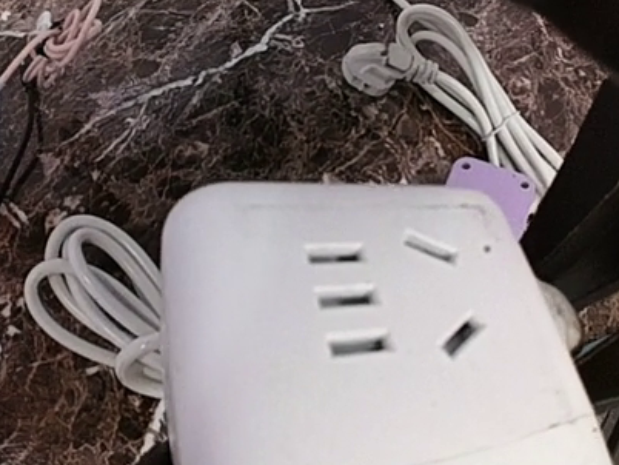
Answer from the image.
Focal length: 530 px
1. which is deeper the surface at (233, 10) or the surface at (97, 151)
surface at (233, 10)
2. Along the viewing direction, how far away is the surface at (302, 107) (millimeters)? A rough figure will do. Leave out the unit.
321
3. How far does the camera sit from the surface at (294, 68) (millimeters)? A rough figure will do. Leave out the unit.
330
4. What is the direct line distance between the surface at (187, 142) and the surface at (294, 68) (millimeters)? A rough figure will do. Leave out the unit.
88
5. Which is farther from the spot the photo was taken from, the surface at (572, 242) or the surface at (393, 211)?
surface at (572, 242)
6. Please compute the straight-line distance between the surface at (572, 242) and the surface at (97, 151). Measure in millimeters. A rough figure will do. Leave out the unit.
261
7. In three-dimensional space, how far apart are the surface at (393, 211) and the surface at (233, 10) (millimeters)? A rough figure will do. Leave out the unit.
310
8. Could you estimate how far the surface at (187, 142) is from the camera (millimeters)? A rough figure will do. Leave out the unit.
298
